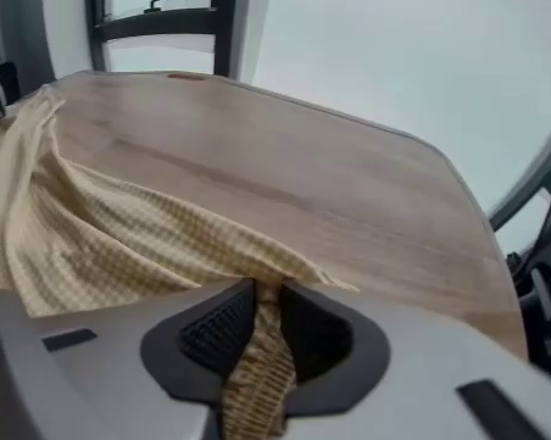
The estimated depth of pixel (259, 112) from the camera is 0.271 m.
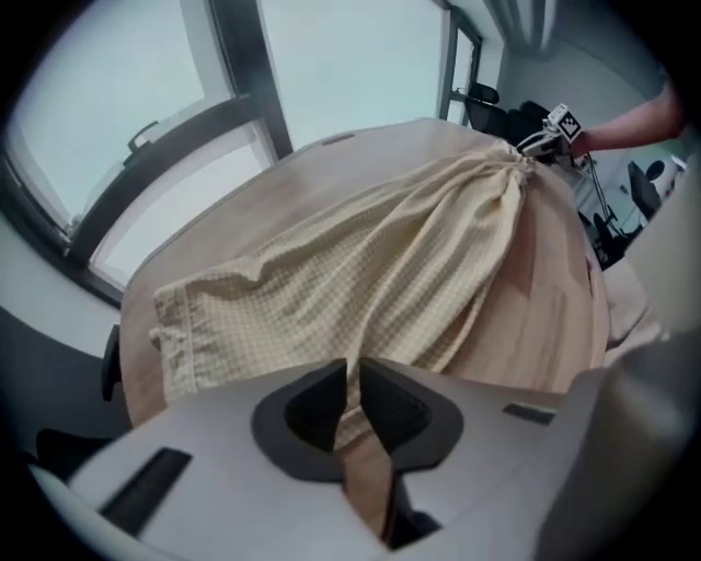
The estimated depth of pixel (289, 304) from the camera is 0.156 m.
